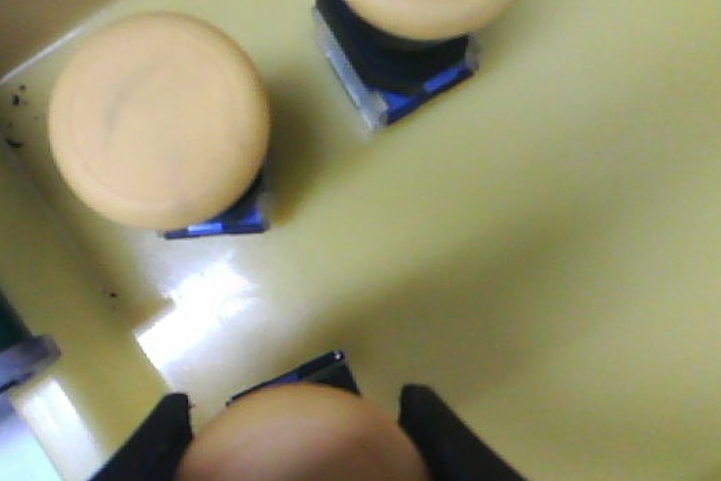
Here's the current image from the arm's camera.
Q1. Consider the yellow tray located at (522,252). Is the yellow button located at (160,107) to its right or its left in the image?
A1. left

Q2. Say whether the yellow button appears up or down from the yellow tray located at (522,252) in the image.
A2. up

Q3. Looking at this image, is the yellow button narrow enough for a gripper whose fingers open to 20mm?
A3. no

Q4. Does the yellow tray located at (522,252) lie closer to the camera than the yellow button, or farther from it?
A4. farther

